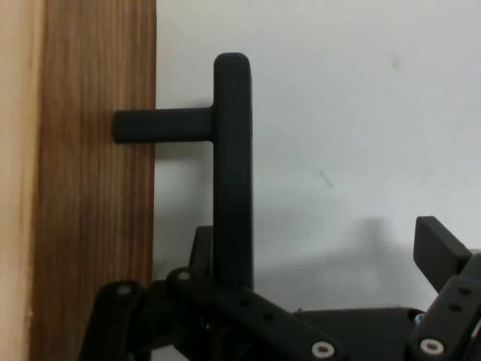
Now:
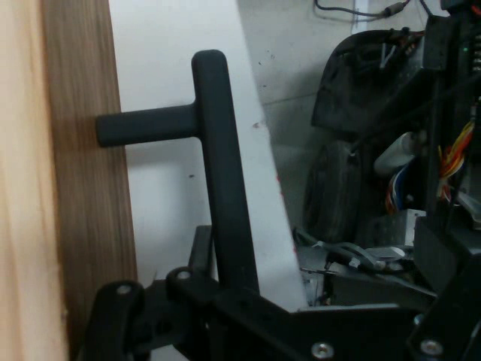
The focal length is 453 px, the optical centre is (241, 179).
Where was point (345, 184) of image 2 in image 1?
out of view
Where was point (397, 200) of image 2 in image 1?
out of view
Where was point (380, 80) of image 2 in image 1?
out of view
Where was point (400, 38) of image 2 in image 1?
out of view
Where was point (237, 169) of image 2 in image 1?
moved
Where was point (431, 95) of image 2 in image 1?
out of view
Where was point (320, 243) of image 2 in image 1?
out of view
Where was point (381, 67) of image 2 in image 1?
out of view
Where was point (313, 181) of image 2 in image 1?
out of view
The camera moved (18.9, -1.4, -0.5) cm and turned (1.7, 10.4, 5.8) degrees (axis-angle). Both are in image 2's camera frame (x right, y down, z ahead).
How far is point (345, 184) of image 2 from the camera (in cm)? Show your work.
Same point in image 1: out of view, so can't triangulate
Depth ≈ 62.7 cm
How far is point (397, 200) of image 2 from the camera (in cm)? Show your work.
Same point in image 1: out of view, so can't triangulate
Depth ≈ 59.8 cm
